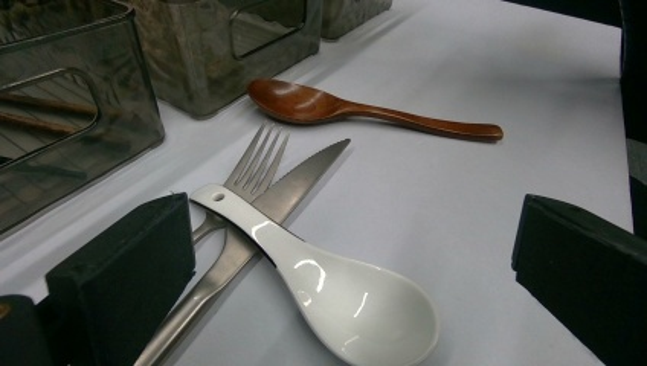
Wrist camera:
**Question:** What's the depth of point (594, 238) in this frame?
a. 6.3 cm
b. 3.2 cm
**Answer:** a

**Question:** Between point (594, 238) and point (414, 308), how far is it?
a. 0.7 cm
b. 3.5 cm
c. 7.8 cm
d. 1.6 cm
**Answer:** c

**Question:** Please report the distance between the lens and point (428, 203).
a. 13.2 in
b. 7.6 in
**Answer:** b

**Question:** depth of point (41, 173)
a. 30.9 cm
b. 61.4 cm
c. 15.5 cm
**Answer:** c

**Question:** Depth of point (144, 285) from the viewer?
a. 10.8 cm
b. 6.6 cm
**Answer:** b

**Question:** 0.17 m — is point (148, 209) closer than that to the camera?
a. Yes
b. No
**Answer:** a

